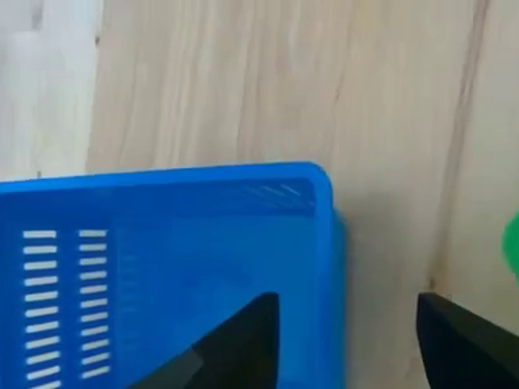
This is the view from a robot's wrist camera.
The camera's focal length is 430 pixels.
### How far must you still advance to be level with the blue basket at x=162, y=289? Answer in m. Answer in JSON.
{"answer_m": 0.096}

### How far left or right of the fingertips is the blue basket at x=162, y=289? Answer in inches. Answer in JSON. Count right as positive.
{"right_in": -3.3}

